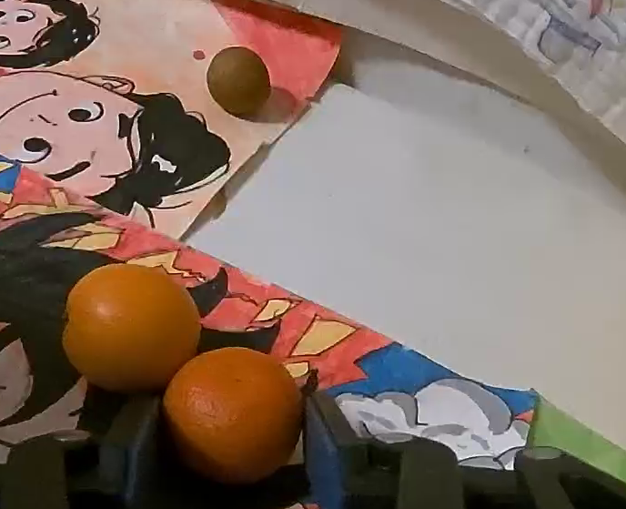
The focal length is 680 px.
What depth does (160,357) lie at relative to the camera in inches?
6.23

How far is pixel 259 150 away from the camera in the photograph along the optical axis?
0.904ft

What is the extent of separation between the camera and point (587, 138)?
293 mm

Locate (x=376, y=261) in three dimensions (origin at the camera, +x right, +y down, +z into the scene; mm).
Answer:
(22, 3, 239)

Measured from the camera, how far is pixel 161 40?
322mm

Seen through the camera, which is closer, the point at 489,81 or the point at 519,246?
the point at 519,246

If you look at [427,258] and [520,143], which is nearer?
[427,258]

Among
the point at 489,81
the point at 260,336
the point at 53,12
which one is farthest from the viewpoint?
the point at 53,12

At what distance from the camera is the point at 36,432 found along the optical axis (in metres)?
0.16

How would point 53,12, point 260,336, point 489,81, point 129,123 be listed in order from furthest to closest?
point 53,12
point 489,81
point 129,123
point 260,336

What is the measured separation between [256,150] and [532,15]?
0.13 meters

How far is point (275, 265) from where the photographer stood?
227 millimetres

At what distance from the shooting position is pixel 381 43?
317 millimetres

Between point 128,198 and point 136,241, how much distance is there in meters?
0.03

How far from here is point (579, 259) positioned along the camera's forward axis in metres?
0.27

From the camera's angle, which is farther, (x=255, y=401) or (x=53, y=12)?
(x=53, y=12)

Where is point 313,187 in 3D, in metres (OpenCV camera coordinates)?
(0.000, -0.026, 0.264)

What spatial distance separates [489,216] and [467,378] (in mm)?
90

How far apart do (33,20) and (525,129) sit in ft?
0.83

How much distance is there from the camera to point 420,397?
0.20 meters

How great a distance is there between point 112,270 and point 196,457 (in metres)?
0.05

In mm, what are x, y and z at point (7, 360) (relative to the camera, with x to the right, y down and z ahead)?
(-82, 29, 170)

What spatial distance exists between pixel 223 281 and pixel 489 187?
0.449 feet
